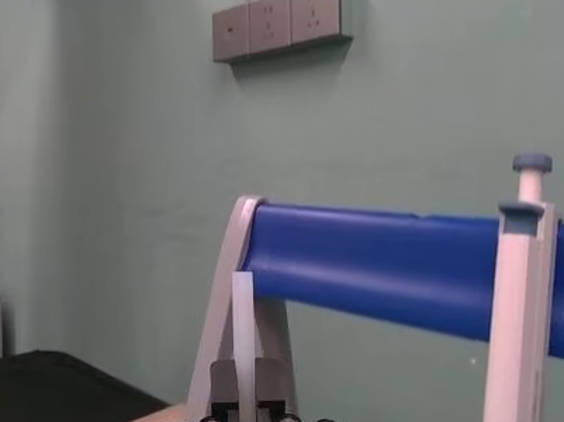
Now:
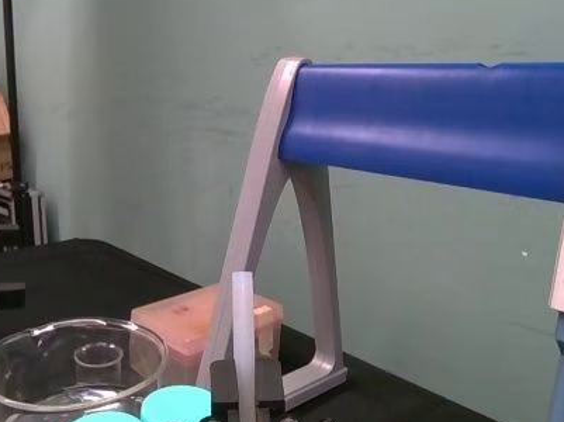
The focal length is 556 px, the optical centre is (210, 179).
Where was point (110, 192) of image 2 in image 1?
[70, 296]
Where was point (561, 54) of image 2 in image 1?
[489, 177]
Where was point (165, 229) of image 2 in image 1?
[126, 336]
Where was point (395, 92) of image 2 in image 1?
[342, 236]
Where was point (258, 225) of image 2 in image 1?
[222, 355]
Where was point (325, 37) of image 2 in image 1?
[280, 153]
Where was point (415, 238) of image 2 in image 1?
[371, 346]
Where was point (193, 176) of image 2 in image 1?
[154, 282]
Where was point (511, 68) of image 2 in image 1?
[437, 221]
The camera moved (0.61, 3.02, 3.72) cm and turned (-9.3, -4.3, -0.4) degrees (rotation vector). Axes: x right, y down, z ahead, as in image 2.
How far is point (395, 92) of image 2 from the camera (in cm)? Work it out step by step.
Match in image 1: (342, 236)
Lens distortion: small
With the camera's turn undone = (342, 236) rotated by (9.3, 4.3, 0.4) degrees = (386, 147)
Disparity in y = 147 - 92 = 55 px
Pixels from centre = 147 - 179 = -32 px
Depth = (focal length · move down - pixels from centre · move ahead) / disparity = (556 · 3.02 - (-32) · 3.72) / 55 = (1679.12 - (-119.04)) / 55 = 1798.16 / 55 = 32.7 cm
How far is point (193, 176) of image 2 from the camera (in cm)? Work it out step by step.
Match in image 1: (154, 282)
Lens distortion: small
With the camera's turn undone = (154, 282) rotated by (9.3, 4.3, 0.4) degrees = (196, 190)
Disparity in y = 190 - 176 = 14 px
Pixels from centre = 190 - 179 = 11 px
Depth = (focal length · move down - pixels from centre · move ahead) / disparity = (556 · 3.02 - 11 · 3.72) / 14 = (1679.12 - 40.92) / 14 = 1638.2 / 14 = 117.0 cm
